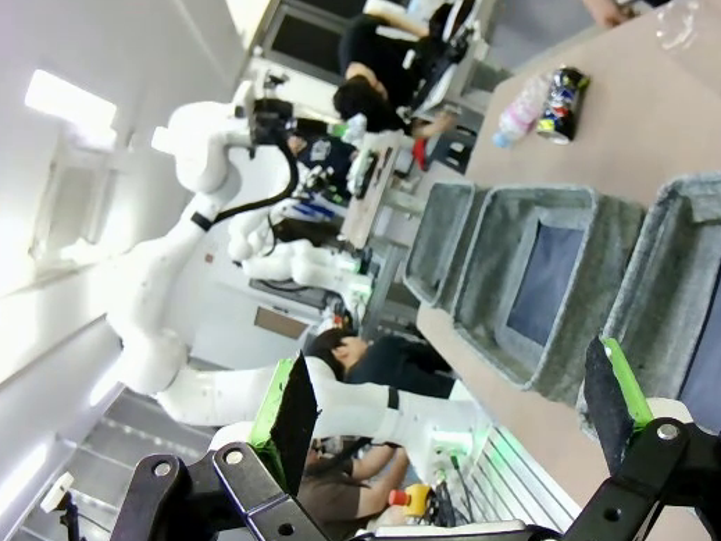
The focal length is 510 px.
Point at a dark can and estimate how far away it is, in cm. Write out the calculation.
Location: (556, 124)
Edge pixels: (546, 100), (578, 109)
Size in the image = sqrt((578 - 546)**2 + (109 - 100)**2) = 33 px
True size ~ 5.0 cm
Depth = focal length * true size / size in the image = 510 * 5.0 / 33 = 77.3 cm
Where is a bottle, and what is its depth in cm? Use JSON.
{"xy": [523, 113], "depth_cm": 86.8}
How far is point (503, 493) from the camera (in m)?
0.825
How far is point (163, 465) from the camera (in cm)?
8.8
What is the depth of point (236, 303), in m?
4.830
